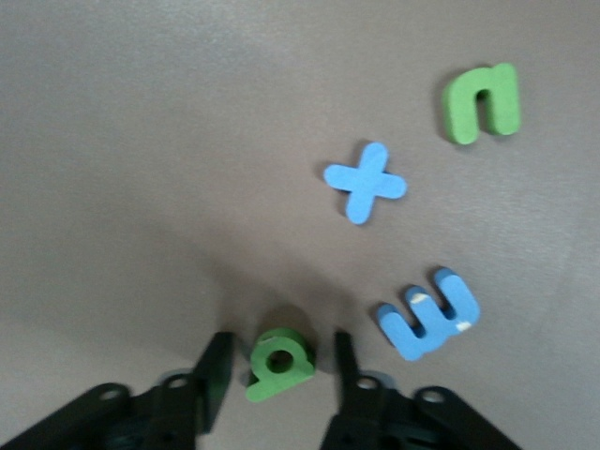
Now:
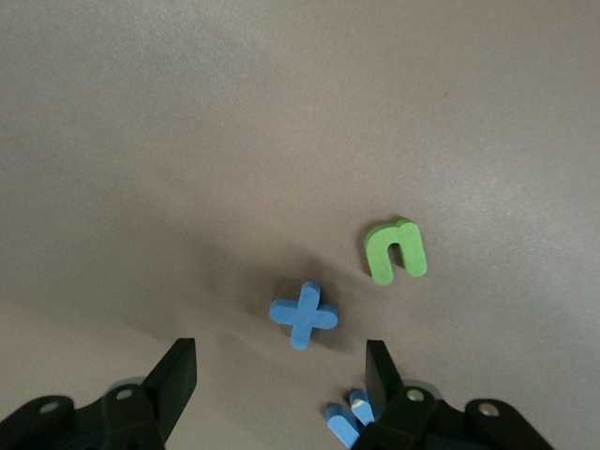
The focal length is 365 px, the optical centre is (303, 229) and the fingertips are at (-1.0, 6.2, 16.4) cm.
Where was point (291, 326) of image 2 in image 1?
[350, 194]
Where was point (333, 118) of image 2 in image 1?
out of view
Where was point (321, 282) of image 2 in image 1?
[387, 144]
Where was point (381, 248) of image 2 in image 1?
[467, 95]
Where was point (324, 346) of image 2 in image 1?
[388, 221]
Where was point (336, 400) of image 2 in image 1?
[388, 299]
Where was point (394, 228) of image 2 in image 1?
[485, 69]
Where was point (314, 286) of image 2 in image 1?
[380, 144]
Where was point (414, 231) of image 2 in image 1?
[510, 74]
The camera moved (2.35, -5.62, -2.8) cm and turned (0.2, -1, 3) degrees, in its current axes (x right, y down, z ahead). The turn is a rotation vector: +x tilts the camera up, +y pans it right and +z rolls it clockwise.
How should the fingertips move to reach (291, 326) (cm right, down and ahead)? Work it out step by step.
Match in image 1: (350, 194)
Lens distortion: small
With the camera's turn undone = (350, 194) rotated by (-0.2, 1, -3) degrees = (355, 193)
Disparity in y = 193 - 326 = -133 px
Pixels from centre = 193 - 229 = -36 px
Depth = (focal length × move down - pixels from centre × move ahead) / disparity = (365 × (-5.62) - (-36) × (-2.8)) / (-133) = (-2051.3 - 100.8) / (-133) = -2152.1 / (-133) = 16.2 cm
Right of the camera = (x - centre x) × depth / focal length = (291 - 303) × 16.2 / 365 = -0.5 cm
Down from the camera = (y - centre y) × depth / focal length = (326 - 229) × 16.2 / 365 = 4.3 cm
From the fingertips = (right, down, depth) - fingertips = (-0.5, 4.3, 16.2) - (-1.0, 6.2, 16.4) = (0.5, -1.9, -0.2) cm
Between the fingers? no
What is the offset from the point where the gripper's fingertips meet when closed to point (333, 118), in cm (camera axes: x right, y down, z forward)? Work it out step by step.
Match in image 1: out of view, so can't triangulate
Depth by eye ≈ 14.6 cm
Right of the camera = (x - centre x) × depth / focal length = (333 - 303) × 14.6 / 365 = 1.2 cm
Down from the camera = (y - centre y) × depth / focal length = (118 - 229) × 14.6 / 365 = -4.4 cm
From the fingertips = (right, down, depth) - fingertips = (1.2, -4.4, 14.6) - (-1.0, 6.2, 16.4) = (2.2, -10.6, -1.8) cm
Between the fingers? no
